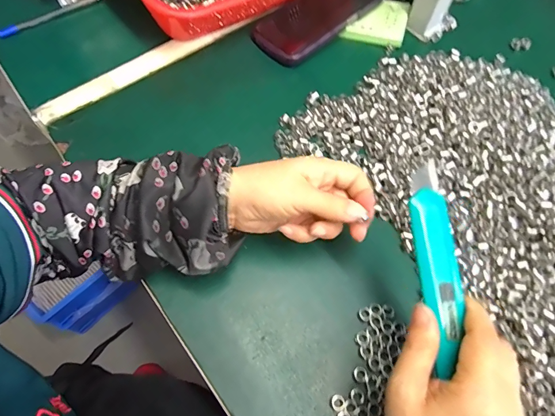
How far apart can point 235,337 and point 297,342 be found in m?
0.054

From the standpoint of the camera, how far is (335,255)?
0.357 meters

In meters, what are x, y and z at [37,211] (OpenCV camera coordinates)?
(-0.178, 0.003, 0.271)

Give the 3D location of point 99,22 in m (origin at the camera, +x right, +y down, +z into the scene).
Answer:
(-0.253, -0.262, 0.535)

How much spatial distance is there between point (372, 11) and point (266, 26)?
5.30 inches

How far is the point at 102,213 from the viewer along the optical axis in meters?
0.274

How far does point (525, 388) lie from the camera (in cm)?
29.4

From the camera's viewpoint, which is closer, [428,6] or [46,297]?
[428,6]

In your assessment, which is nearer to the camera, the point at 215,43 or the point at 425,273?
the point at 425,273

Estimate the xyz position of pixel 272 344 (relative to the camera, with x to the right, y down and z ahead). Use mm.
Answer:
(-5, 115, 308)

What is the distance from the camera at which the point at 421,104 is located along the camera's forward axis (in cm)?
41.5

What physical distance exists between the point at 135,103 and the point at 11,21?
225 mm

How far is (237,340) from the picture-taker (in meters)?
0.307

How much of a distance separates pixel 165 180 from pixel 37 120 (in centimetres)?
23.7

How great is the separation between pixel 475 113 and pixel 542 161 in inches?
3.14

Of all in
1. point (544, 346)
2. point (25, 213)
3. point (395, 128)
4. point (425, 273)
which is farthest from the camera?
point (395, 128)

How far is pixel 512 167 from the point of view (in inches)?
14.38

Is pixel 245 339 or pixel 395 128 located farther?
pixel 395 128

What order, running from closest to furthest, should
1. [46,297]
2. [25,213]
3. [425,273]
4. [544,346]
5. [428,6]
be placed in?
[425,273]
[25,213]
[544,346]
[428,6]
[46,297]

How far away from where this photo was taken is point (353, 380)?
29.9 centimetres

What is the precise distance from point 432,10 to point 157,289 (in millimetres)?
439

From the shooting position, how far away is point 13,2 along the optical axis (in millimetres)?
513

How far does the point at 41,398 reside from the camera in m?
0.265
